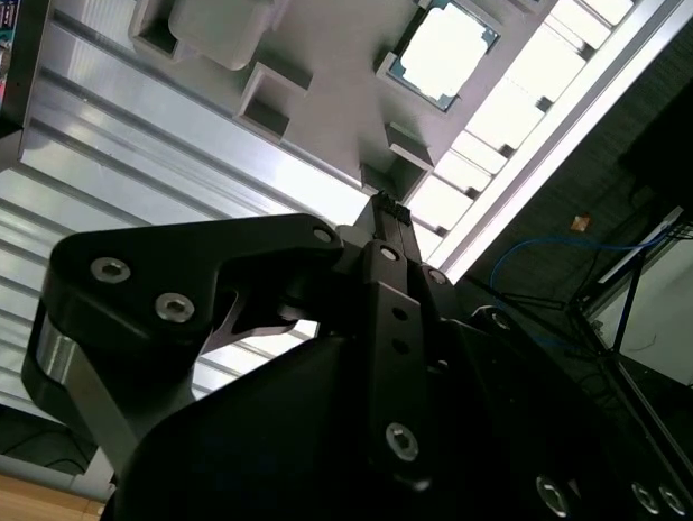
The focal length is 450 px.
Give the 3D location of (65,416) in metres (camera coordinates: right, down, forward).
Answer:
(-0.054, 0.030, 0.084)

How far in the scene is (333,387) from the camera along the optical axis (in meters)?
0.08

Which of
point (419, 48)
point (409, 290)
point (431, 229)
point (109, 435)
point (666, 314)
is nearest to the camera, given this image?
point (109, 435)

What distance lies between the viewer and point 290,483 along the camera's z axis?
6.1 cm

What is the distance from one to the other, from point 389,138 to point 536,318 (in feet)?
4.21

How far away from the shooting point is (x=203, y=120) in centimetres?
31.0

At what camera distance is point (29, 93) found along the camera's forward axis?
28.4cm

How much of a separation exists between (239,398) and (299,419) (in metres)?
0.01

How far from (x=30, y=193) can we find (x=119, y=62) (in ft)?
0.44

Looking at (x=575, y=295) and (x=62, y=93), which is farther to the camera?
(x=575, y=295)

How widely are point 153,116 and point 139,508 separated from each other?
0.31m

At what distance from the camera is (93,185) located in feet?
1.10

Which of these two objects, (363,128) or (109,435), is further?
(363,128)

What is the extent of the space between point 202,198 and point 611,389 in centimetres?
113.3

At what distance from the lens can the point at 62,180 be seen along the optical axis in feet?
1.09

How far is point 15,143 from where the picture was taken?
0.970ft

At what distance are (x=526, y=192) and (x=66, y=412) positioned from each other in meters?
0.33

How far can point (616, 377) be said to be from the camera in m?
1.09

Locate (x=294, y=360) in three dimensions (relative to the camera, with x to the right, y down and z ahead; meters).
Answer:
(-0.010, 0.018, 0.082)

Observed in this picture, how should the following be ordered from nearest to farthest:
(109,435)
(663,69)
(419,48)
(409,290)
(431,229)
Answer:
(109,435) < (409,290) < (419,48) < (431,229) < (663,69)

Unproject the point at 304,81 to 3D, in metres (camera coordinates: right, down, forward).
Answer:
(-0.026, -0.111, 0.274)

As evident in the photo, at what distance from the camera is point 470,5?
257 mm

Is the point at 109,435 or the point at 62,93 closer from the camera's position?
the point at 109,435
